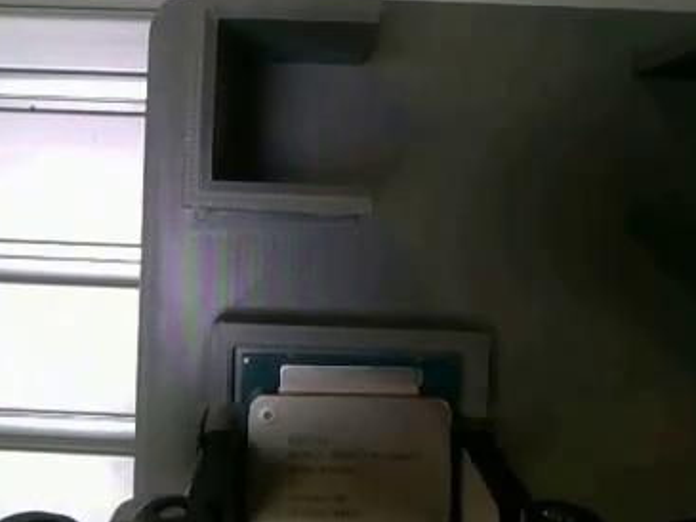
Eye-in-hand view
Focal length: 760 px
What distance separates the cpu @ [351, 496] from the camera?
It's 16 cm away.
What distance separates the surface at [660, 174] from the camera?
It's 17 cm away.
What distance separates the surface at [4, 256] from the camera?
It's 17 cm away.
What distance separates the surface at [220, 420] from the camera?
It's 16 cm away.
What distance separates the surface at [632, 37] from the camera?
It's 17 cm away.
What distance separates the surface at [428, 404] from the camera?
It's 16 cm away.
